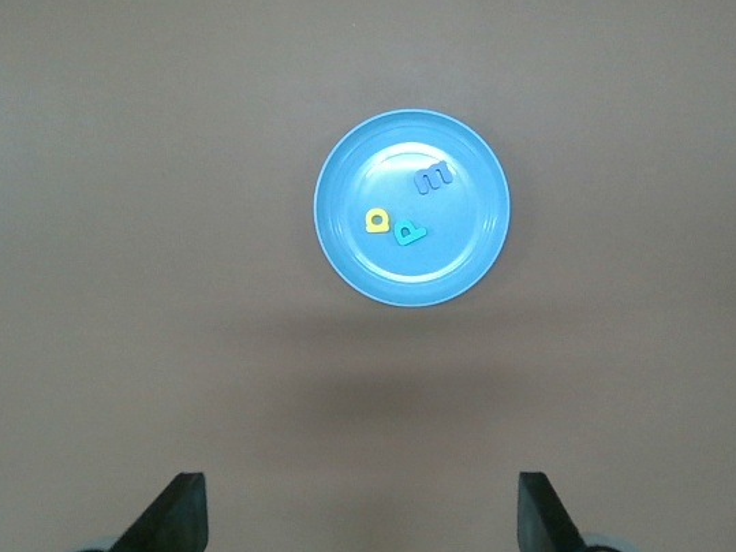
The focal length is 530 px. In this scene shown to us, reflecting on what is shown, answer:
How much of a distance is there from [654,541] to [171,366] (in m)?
0.588

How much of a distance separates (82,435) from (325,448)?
279mm

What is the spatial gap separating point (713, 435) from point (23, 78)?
32.75 inches

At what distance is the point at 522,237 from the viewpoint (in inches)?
21.66

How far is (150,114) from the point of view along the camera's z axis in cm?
55.9

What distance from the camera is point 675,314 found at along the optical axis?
0.550 meters

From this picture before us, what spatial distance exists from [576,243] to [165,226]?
0.436m

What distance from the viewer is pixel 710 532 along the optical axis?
1.903 ft

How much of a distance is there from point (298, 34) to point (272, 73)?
1.80 inches

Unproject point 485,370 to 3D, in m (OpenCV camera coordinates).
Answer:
(0.129, 0.104, 0.572)

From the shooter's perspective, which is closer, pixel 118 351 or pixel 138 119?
pixel 138 119

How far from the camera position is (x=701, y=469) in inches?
22.47

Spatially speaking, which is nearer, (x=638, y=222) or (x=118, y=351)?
(x=638, y=222)

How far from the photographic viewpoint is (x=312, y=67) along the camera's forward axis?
21.28 inches

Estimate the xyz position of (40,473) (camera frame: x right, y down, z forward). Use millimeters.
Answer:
(-379, 229, 626)

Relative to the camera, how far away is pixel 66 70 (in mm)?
559

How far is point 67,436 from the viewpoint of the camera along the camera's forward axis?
2.025 ft

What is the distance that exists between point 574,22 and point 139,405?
2.019ft

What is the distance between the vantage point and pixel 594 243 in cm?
54.5

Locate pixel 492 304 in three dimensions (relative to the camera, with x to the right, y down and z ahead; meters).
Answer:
(0.134, 0.030, 0.562)
